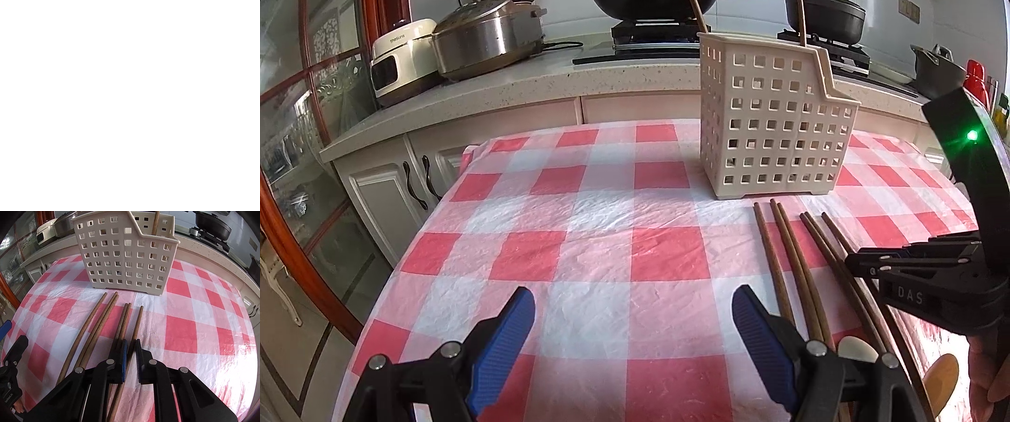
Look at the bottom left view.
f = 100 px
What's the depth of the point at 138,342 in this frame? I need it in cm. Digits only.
12
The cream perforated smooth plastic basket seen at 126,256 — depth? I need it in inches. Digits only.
5
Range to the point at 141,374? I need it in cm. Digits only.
6
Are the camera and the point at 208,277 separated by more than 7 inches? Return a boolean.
true
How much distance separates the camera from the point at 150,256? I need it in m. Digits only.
0.12
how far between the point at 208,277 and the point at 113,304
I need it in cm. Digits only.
32
